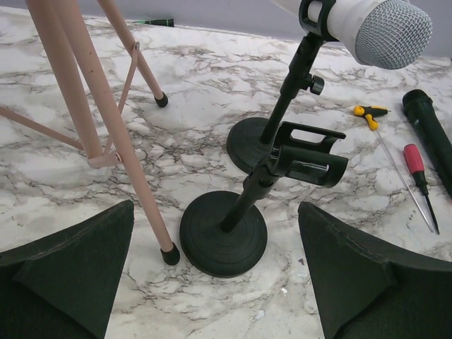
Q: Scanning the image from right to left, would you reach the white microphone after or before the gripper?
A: Before
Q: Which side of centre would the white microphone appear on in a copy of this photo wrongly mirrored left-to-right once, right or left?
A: Left
